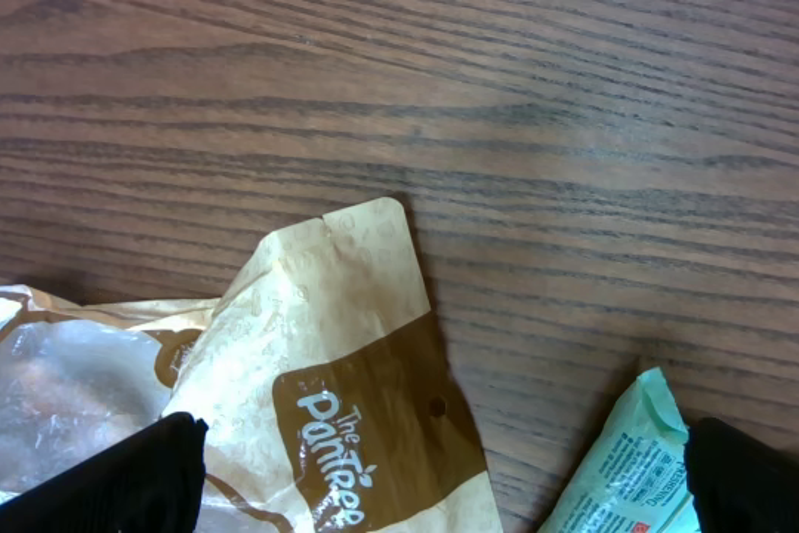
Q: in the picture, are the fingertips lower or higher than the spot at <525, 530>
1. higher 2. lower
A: 1.
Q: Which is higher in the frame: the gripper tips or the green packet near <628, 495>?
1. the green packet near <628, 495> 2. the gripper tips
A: 2.
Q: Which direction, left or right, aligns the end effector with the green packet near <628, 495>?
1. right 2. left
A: 1.
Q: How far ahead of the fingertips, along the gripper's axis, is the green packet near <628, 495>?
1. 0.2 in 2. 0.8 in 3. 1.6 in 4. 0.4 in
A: 3.
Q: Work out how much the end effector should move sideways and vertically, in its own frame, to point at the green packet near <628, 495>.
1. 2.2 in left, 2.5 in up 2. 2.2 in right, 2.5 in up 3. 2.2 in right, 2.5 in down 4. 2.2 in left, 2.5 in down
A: 3.
